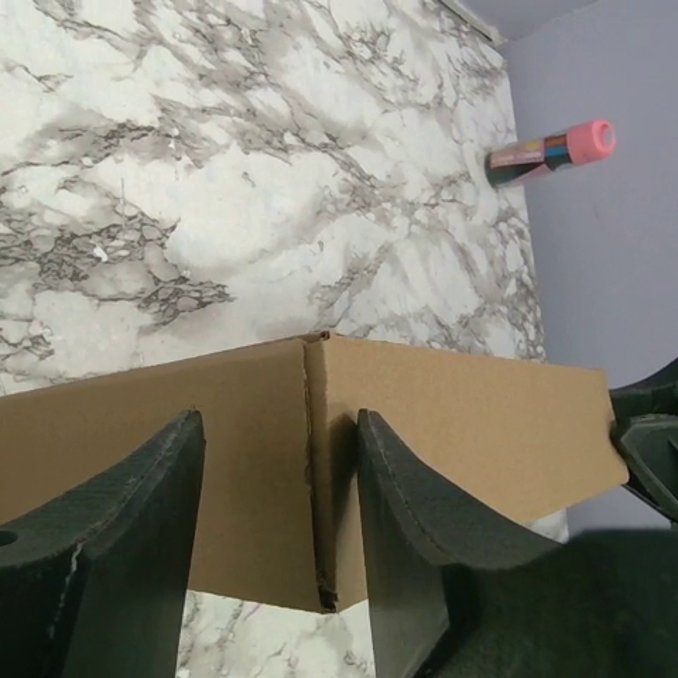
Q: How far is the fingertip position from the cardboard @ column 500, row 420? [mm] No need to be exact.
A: 106 mm
